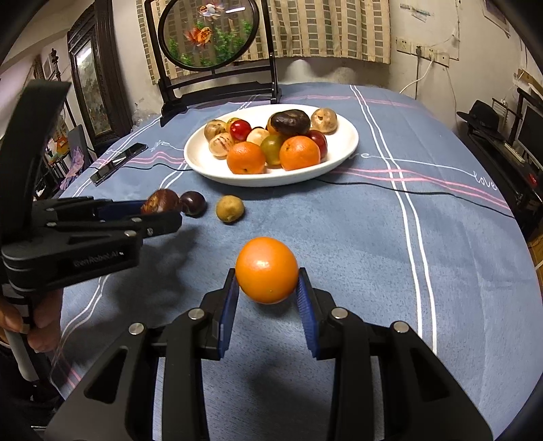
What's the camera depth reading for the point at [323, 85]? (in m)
0.543 m

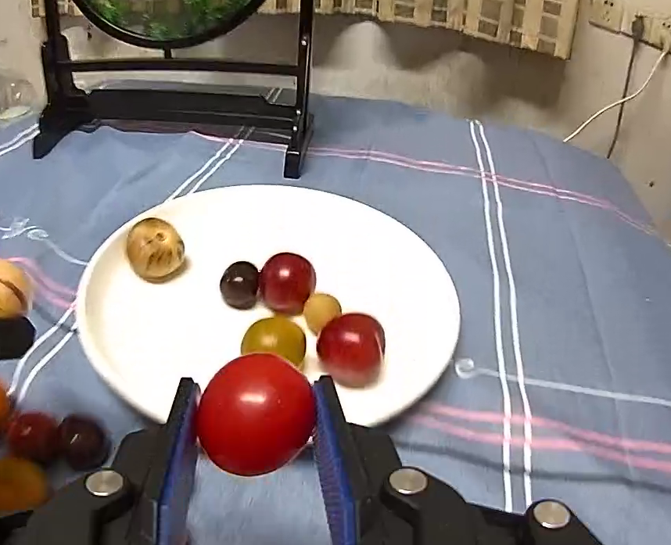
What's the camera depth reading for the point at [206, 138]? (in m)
0.578 m

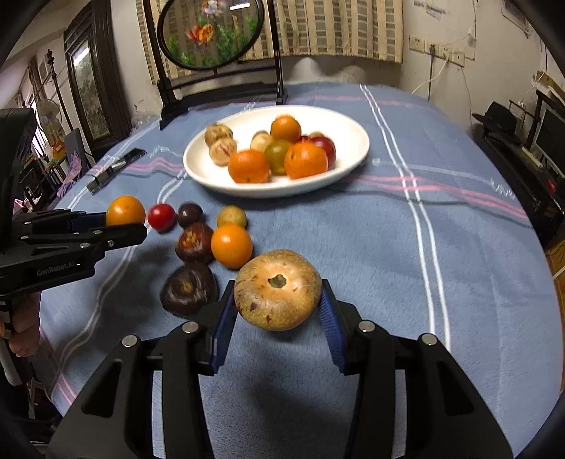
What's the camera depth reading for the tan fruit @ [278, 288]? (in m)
0.101 m

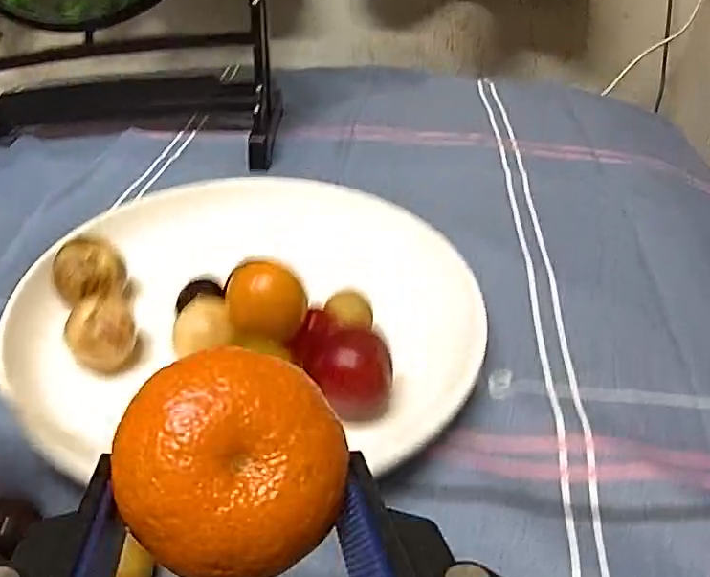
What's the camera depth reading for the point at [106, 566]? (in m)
0.084 m

